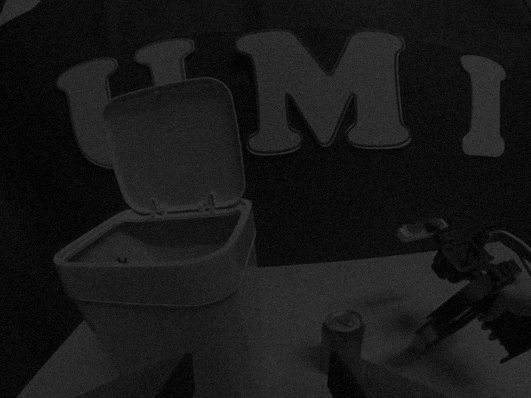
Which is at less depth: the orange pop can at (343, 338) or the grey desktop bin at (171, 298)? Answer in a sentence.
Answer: The grey desktop bin is closer to the camera.
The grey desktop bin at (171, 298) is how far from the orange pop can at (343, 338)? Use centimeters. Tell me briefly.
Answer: ~25.3 centimetres
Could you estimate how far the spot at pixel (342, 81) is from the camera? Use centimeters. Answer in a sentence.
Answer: It's about 56.4 centimetres away.
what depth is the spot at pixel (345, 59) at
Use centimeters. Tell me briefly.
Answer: 54.7 centimetres or so.
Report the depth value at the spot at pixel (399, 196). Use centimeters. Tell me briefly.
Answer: Around 66.2 centimetres.
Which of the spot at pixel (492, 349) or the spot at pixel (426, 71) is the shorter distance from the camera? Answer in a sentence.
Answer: It looks like the spot at pixel (492, 349) is nearer.
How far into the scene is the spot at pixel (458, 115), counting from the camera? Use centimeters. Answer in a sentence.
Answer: It's roughly 58.0 centimetres from the lens.
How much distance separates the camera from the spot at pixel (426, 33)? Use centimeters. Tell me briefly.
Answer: 51.5 centimetres, roughly.
